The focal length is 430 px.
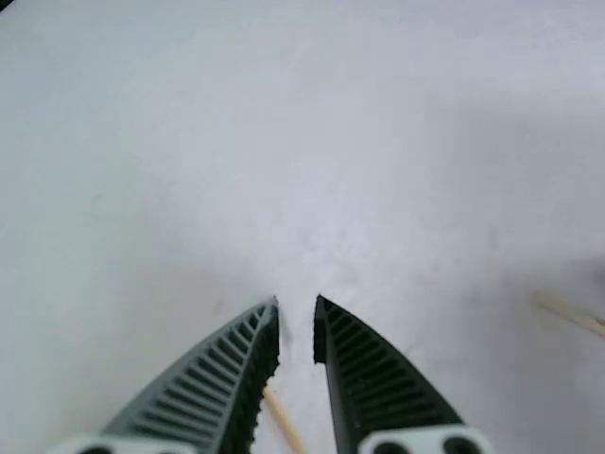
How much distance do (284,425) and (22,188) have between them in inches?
8.86

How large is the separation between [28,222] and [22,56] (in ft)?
0.57

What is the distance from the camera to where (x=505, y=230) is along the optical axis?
0.770 ft

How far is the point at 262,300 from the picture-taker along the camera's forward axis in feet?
0.74

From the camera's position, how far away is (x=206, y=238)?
0.813 ft

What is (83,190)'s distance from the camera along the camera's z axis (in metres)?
0.27

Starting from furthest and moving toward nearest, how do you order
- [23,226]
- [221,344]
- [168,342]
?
[23,226] → [168,342] → [221,344]

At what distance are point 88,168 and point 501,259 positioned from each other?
25.8 cm

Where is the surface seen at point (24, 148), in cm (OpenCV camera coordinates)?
(-19.3, -5.5, 29.7)

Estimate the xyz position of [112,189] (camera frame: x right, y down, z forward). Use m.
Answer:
(-0.121, -0.024, 0.272)

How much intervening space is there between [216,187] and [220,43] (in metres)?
0.14

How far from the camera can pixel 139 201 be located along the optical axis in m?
0.27

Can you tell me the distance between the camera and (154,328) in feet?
0.73

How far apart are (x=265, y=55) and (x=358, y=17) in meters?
0.08

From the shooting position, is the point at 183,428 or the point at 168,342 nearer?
the point at 183,428

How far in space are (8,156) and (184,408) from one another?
0.952 ft

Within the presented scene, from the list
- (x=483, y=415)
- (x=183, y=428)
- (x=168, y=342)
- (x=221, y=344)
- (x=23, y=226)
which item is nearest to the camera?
(x=183, y=428)

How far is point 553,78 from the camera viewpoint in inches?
11.40

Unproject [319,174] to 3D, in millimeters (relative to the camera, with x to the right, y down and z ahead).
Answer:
(11, -33, 264)

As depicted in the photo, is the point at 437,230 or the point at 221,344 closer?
the point at 221,344

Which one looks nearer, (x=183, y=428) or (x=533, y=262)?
(x=183, y=428)

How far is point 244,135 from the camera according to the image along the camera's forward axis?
11.25 inches

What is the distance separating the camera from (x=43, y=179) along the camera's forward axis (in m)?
0.28
